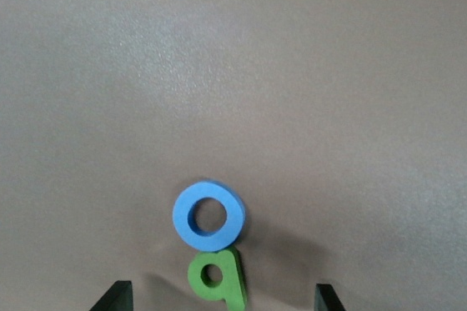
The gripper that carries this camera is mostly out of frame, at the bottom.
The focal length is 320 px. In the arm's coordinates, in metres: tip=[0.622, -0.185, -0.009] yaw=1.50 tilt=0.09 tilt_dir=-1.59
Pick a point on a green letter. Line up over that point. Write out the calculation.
Green letter: pixel (218, 279)
Going straight down, the gripper lands at: (224, 300)
Error right in the picture ≈ -0.002 m
Error up in the picture ≈ 0.012 m
Picture right, in the arm's axes = (cos(yaw), sin(yaw)) = (cos(1.50), sin(1.50)) = (0.071, 0.997)
Picture up, in the arm's axes = (-sin(yaw), cos(yaw)) = (-0.997, 0.071)
Move = error right × picture right + error up × picture up = -0.002 × (0.071, 0.997) + 0.012 × (-0.997, 0.071) = (-0.012, -0.001) m
New position = tip + move = (0.622, -0.185) + (-0.012, -0.001) = (0.610, -0.186) m
Length of the move = √((-0.012)² + (-0.001)²) = 0.012 m
Lined up before moving (within 0.02 m)? 0.012 < 0.02, so yes
